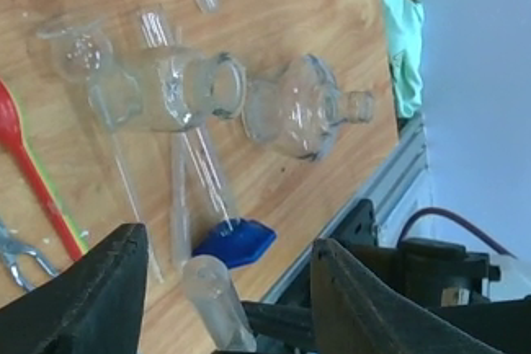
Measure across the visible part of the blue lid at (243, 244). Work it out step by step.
Actual size ≈ 4.0 cm
Opposite edges: (208, 232), (264, 252)
Size in the image = sqrt((264 - 208)^2 + (252 - 232)^2) = 59 px
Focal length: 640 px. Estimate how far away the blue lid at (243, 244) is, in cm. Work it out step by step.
Distance from the camera = focal length * actual size / size in the image = 640 * 4.0 / 59 = 43.4 cm
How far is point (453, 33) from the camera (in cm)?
77.4
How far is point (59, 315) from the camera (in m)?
0.091
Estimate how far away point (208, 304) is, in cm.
19.0
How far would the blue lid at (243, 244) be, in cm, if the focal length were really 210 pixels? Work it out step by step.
Distance from the camera = focal length * actual size / size in the image = 210 * 4.0 / 59 = 14.2 cm
